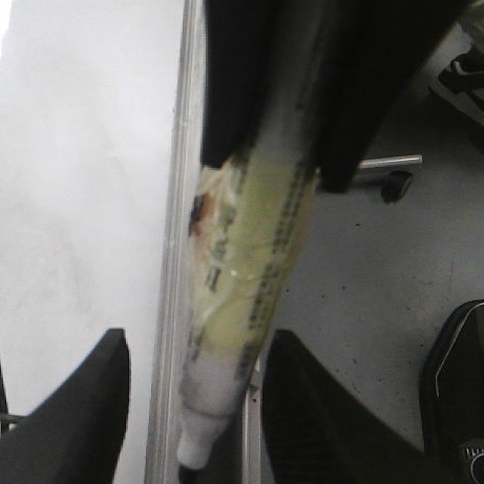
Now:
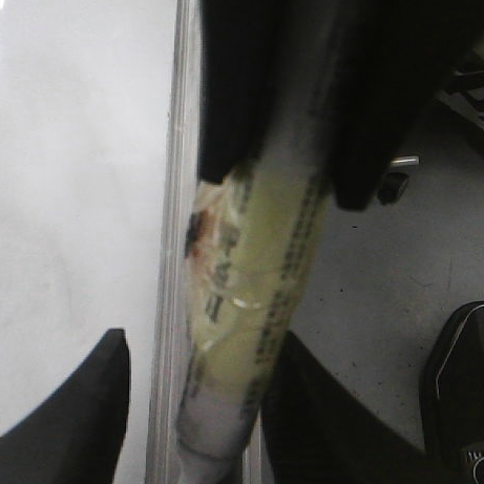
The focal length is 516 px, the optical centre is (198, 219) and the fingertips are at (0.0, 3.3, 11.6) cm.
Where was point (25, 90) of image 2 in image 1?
[33, 85]
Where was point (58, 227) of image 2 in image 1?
[67, 216]
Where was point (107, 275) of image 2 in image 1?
[113, 263]
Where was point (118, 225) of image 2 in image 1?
[123, 215]
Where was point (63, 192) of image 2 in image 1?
[72, 183]
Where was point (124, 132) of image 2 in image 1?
[131, 127]
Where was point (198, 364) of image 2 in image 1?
[198, 331]
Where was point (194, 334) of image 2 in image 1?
[196, 303]
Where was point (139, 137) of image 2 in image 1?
[145, 131]
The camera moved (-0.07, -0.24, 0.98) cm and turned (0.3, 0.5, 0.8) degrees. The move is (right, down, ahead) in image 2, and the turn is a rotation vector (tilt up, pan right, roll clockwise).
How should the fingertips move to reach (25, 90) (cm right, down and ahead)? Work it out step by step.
Same point in image 1: (33, 85)
Lens distortion: small
With the camera's turn undone = (33, 85) rotated by (-0.3, -0.5, -0.8) degrees = (26, 90)
Disparity in x = 26 - 25 = 1 px, too small to triangulate
Depth by eye ~ 24.0 cm
Right of the camera ~ -7.9 cm
Down from the camera ~ -5.9 cm
From the fingertips = (right, down, depth) - fingertips = (-7.9, -5.9, 24.0) - (0.0, 3.3, 11.6) = (-7.9, -9.2, 12.4) cm
Between the fingers? no
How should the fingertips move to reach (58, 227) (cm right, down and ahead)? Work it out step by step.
Same point in image 1: (67, 216)
Lens distortion: small
With the camera's turn undone = (67, 216) rotated by (-0.3, -0.5, -0.8) degrees = (62, 221)
Disparity in y = 221 - 227 = -6 px, too small to triangulate
Depth by eye ~ 22.9 cm
Right of the camera = (x - centre x) * depth / focal length = (58 - 198) * 22.9 / 516 = -6.2 cm
Down from the camera = (y - centre y) * depth / focal length = (227 - 219) * 22.9 / 516 = 0.4 cm
From the fingertips = (right, down, depth) - fingertips = (-6.2, 0.4, 22.9) - (0.0, 3.3, 11.6) = (-6.2, -2.9, 11.3) cm
Between the fingers? no
